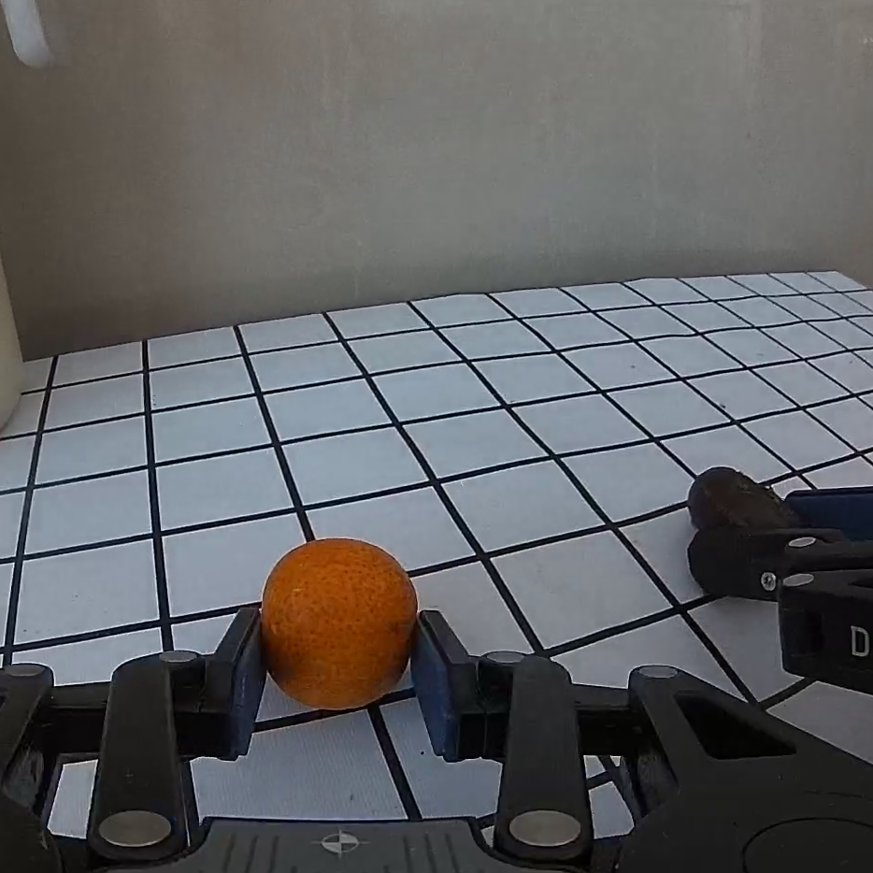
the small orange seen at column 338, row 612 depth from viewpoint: 13.6 centimeters
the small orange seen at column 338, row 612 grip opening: 3.1 centimeters
